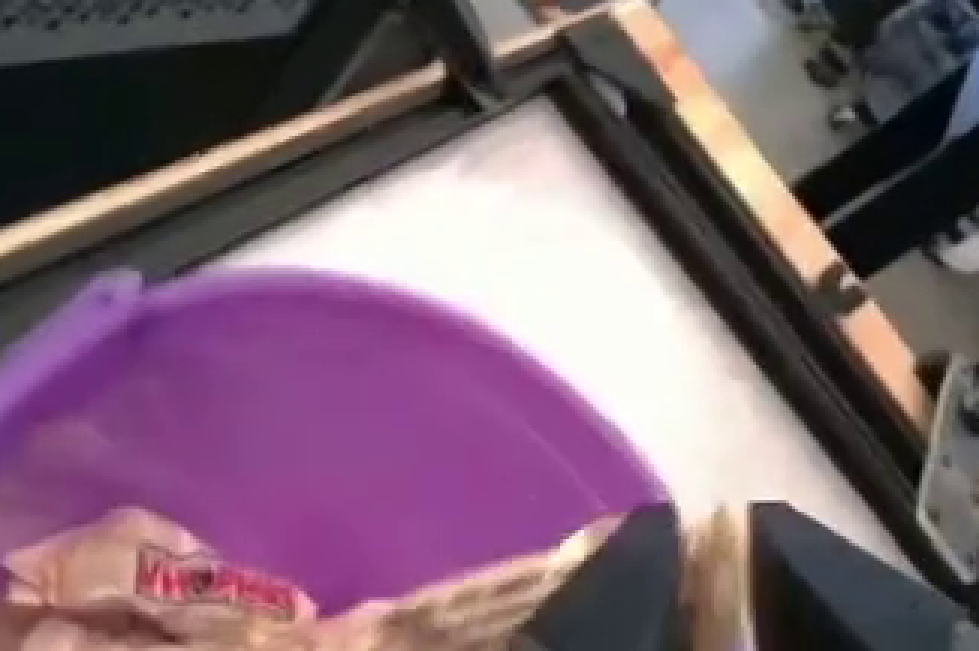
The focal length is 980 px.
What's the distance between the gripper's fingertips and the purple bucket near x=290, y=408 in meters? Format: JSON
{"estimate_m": 0.106}

